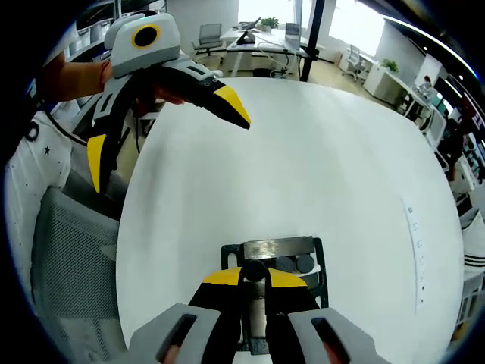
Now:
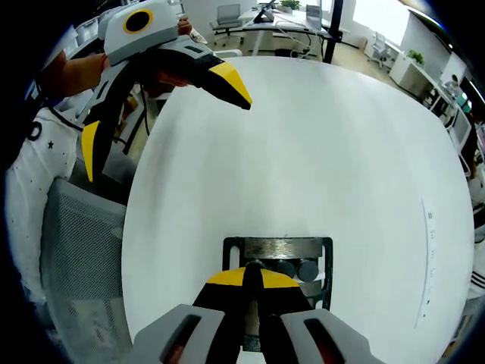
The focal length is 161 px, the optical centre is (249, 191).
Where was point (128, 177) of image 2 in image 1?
[118, 193]
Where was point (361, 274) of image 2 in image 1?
[353, 268]
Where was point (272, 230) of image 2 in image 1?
[265, 233]
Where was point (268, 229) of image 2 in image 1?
[261, 232]
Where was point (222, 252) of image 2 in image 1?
[220, 259]
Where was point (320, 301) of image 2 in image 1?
[319, 296]
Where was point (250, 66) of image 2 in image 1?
[234, 85]
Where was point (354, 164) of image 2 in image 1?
[334, 171]
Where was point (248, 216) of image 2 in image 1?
[242, 223]
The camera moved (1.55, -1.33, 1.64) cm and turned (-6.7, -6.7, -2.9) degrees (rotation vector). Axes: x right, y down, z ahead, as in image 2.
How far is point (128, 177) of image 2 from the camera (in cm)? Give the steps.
In image 1: (118, 193)
Lens distortion: too large to triangulate
Depth ≈ 29.0 cm
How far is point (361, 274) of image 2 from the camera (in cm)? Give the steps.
In image 1: (353, 268)
Lens distortion: too large to triangulate
Depth ≈ 16.5 cm
